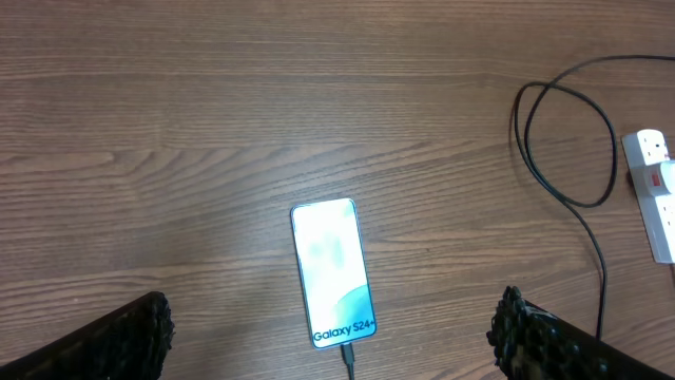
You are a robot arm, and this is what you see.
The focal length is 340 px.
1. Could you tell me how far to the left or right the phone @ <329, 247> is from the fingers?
left: 1.0 centimetres
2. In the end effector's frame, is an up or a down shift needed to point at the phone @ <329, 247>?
down
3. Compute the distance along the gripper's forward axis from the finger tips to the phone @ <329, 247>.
~25.0 centimetres
